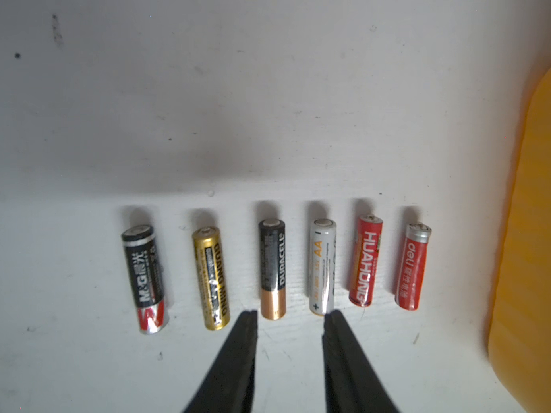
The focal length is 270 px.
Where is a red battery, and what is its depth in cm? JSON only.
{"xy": [369, 223], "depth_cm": 14.4}
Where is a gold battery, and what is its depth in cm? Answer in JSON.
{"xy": [207, 246], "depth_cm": 12.7}
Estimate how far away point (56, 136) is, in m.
0.117
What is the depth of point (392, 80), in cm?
14.5
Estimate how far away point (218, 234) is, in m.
0.131
